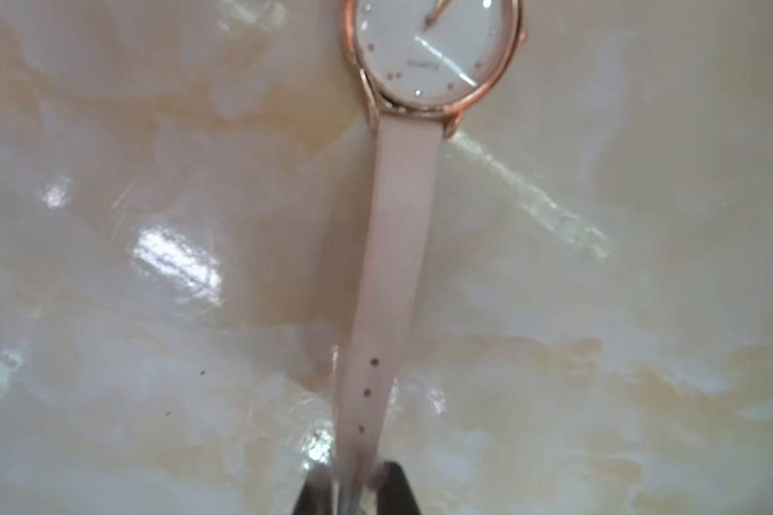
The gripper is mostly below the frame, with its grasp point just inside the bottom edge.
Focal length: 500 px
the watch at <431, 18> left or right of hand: Right.
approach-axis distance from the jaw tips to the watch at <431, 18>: 3 cm.
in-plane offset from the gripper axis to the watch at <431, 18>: Right: 1 cm, up: 8 cm.
